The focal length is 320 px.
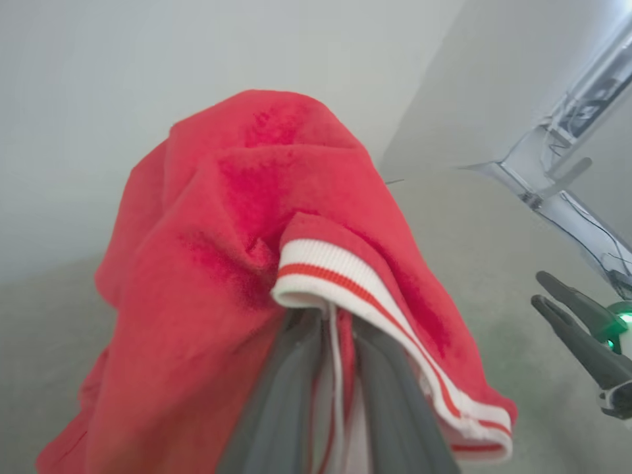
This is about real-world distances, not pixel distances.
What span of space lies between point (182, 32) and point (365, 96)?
307 mm

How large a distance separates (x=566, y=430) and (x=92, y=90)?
2.104ft

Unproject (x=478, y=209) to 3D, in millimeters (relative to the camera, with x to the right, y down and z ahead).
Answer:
(333, -58, 635)

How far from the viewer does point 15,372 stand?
0.754 feet

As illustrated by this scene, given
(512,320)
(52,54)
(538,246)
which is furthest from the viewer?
(538,246)

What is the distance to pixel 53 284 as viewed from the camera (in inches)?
11.42

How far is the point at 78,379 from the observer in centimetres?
23.6

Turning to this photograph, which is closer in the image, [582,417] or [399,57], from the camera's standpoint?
[582,417]

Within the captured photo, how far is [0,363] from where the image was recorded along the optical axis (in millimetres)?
233

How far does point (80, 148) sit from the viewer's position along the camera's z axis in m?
0.376

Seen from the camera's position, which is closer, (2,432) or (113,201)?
(2,432)

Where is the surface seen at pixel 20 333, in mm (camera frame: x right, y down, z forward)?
(-227, 74, 252)

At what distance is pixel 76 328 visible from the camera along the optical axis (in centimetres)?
26.3

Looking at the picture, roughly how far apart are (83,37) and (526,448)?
59.3 centimetres

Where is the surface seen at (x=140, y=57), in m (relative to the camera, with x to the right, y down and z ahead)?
(-0.179, -0.184, 0.345)

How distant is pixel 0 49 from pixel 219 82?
19.9 centimetres

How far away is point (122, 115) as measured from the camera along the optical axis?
1.233 ft

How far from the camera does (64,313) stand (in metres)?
0.271

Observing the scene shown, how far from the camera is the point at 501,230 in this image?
598 mm

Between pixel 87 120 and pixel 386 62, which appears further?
pixel 386 62

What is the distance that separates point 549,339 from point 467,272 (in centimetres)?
14.8

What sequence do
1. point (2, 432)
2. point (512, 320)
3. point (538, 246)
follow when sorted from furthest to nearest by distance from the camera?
point (538, 246)
point (512, 320)
point (2, 432)

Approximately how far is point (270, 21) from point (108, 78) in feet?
0.621
